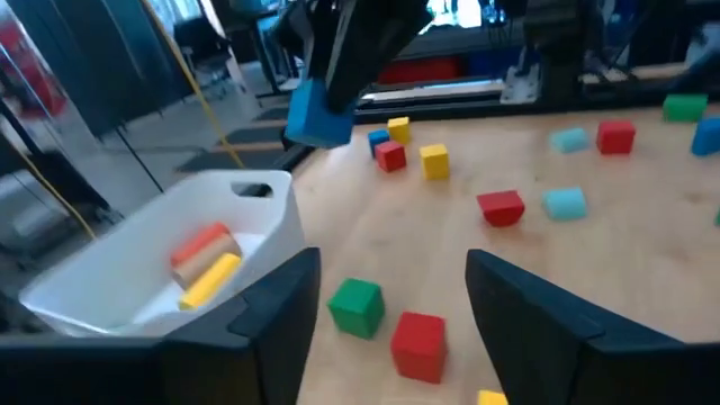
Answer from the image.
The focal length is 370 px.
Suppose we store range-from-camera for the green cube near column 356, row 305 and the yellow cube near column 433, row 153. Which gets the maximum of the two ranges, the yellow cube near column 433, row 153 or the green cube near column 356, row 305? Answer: the yellow cube
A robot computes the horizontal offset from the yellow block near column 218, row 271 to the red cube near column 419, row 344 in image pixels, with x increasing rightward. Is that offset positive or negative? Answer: positive
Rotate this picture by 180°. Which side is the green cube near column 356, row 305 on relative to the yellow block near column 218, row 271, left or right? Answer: left
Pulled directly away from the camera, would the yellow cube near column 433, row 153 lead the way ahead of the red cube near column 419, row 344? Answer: yes
